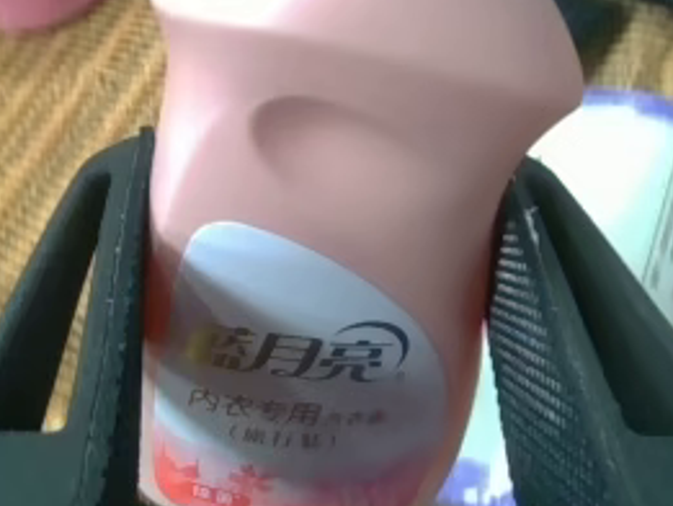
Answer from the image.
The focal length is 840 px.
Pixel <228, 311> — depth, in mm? Depth: 97 millimetres.
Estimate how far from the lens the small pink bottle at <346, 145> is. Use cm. Around 8.7 centimetres.
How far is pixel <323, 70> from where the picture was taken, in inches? Close to 3.2 inches.
